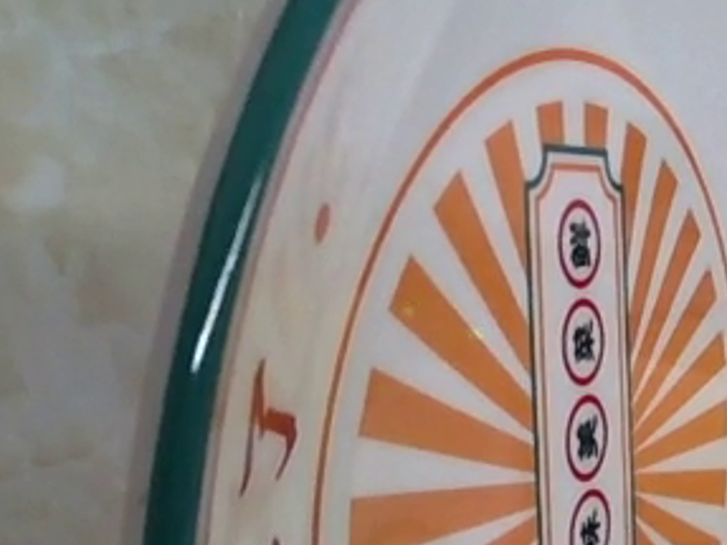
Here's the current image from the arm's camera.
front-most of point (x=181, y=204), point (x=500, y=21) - point (x=500, y=21)
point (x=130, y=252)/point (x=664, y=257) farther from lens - point (x=130, y=252)
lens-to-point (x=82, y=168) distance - 0.356 meters
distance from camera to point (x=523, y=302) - 0.129 meters
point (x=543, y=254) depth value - 0.133 meters
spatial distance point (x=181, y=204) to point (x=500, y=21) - 0.276 meters
